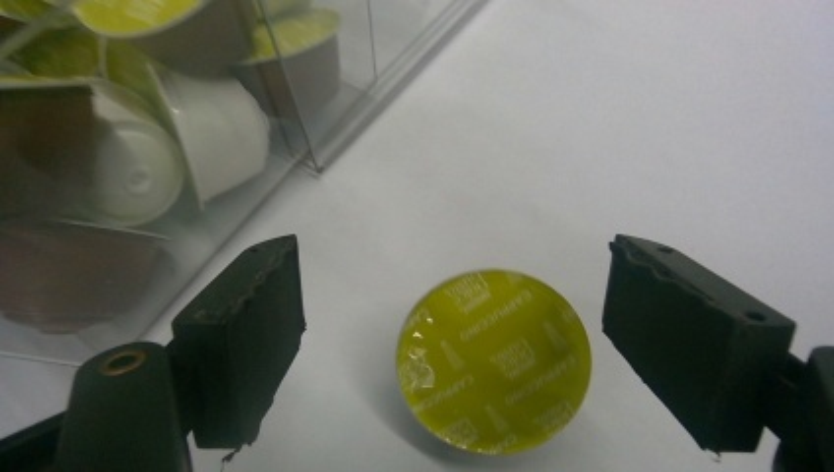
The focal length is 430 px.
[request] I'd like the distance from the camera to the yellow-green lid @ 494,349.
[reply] roughly 120 millimeters
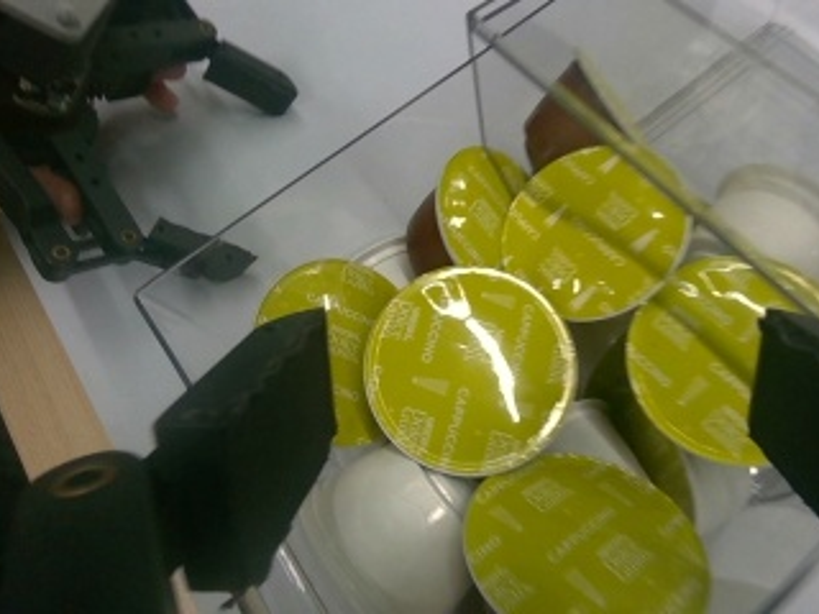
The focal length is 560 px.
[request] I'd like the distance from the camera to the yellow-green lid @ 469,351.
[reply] roughly 139 millimeters
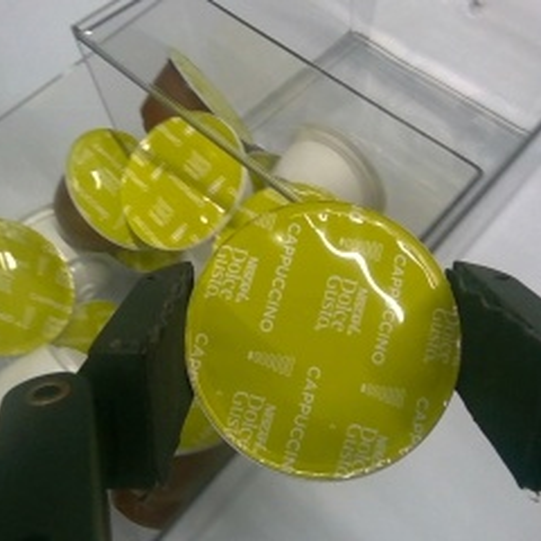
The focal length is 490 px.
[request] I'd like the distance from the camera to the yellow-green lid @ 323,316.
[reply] roughly 86 millimeters
